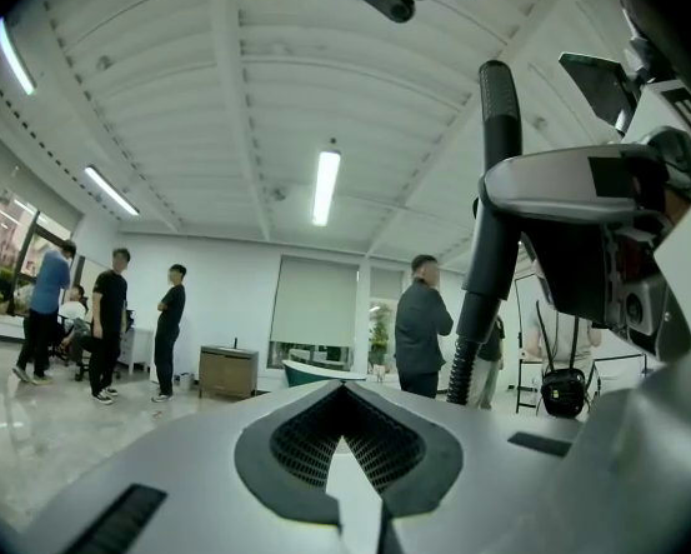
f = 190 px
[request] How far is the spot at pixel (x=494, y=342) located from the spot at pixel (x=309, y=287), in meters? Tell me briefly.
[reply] Between the spot at pixel (x=494, y=342) and the spot at pixel (x=309, y=287), the distance is 2.897 meters.
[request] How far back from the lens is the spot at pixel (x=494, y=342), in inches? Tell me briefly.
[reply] The spot at pixel (x=494, y=342) lies at roughly 71.9 inches from the camera.
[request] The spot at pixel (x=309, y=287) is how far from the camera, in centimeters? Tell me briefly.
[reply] The estimated depth of the spot at pixel (x=309, y=287) from the camera is 333.1 centimeters.
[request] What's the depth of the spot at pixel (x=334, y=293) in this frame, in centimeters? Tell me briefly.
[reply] The spot at pixel (x=334, y=293) appears at a camera distance of 341.6 centimeters.
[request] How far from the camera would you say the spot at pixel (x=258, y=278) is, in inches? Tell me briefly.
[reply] The distance between the lens and the spot at pixel (x=258, y=278) is 121.7 inches.
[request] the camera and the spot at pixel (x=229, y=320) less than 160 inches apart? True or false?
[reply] True
